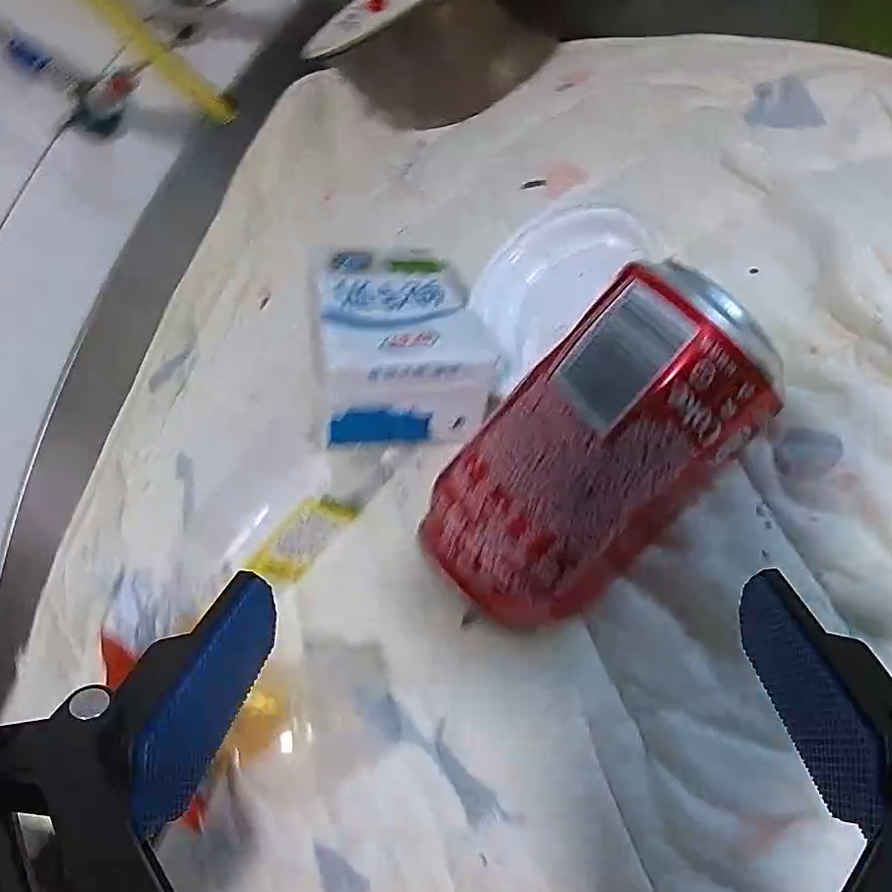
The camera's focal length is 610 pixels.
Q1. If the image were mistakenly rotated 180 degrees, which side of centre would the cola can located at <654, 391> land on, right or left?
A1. Left

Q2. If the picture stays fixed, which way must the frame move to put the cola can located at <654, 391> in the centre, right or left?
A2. Right

